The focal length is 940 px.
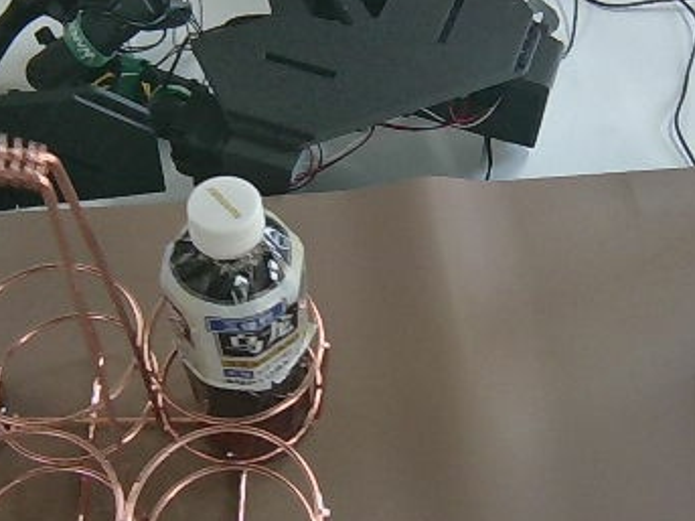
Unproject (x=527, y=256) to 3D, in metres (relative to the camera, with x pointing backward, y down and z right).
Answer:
(-0.627, -0.003, 0.121)

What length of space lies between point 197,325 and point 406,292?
0.225 meters

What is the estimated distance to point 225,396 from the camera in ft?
1.510

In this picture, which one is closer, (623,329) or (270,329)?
(270,329)

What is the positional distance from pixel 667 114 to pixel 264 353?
545mm

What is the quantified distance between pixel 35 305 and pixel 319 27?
0.278 metres

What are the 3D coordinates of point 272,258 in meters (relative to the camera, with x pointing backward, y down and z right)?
(-0.399, -0.001, -0.032)

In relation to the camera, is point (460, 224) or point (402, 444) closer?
point (402, 444)

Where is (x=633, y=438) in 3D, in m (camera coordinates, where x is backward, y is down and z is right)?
(-0.569, 0.109, 0.175)

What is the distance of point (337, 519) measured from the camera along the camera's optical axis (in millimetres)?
536

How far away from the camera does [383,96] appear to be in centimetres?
64.9

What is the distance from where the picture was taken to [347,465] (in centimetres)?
55.2

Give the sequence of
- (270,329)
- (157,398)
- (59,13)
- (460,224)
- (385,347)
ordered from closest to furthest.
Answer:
(270,329) → (157,398) → (385,347) → (460,224) → (59,13)

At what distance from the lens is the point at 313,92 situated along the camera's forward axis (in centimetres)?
65.0

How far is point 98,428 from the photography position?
555mm

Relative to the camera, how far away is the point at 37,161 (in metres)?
0.291

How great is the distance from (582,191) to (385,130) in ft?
0.668

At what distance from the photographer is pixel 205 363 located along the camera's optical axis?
0.436 m

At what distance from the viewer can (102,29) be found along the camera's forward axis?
70.0 centimetres

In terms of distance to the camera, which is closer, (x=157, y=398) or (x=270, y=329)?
(x=270, y=329)

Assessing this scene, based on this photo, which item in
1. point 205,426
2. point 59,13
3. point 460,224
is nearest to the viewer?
point 205,426

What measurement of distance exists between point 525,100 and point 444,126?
0.350 ft

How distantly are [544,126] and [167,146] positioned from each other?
325 mm
